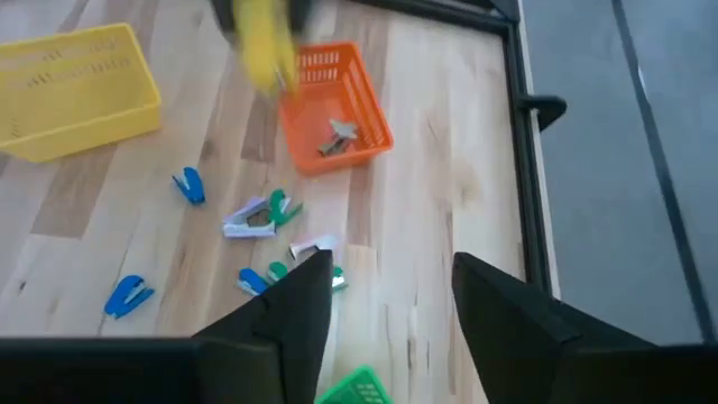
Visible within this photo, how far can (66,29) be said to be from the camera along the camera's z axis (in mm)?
435

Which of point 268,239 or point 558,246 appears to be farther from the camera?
point 558,246

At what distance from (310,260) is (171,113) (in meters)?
0.406

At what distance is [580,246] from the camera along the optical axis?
1.518 metres

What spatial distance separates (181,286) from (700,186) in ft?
7.740

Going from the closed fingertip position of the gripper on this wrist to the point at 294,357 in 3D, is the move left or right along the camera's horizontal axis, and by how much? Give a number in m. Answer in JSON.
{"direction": "left", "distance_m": 0.023}

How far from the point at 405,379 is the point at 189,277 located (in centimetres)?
24.4

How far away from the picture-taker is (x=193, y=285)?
364mm

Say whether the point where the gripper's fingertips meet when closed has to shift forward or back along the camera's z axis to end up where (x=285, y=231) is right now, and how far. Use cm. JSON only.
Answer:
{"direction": "forward", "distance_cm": 29.4}

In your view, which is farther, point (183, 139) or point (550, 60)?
point (550, 60)

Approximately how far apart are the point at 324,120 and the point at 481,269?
15.81 inches

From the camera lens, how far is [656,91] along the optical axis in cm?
199.2

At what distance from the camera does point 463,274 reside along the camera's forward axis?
3.69 inches

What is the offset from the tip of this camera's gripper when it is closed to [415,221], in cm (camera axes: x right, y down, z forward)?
(5.7, 0.3, 33.1)

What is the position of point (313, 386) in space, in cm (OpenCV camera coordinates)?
(-1.1, 4.2, 8.4)

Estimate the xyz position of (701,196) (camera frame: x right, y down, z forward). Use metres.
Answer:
(1.678, -0.032, 1.770)

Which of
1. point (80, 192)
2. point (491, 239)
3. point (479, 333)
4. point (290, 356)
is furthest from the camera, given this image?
point (491, 239)

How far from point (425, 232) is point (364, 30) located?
12.28 inches

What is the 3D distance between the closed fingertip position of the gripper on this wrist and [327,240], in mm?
297

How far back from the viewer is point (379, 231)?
426 millimetres

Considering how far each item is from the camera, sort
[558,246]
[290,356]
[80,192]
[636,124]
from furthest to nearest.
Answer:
[636,124] > [558,246] > [80,192] > [290,356]

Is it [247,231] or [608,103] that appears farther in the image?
[608,103]

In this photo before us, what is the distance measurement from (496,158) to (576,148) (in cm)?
149.0

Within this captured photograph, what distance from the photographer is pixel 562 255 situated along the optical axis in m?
1.484

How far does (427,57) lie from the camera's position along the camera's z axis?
0.539 m

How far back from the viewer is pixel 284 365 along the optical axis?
0.062 metres

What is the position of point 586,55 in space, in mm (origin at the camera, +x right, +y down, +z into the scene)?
(1245, -810, 1980)
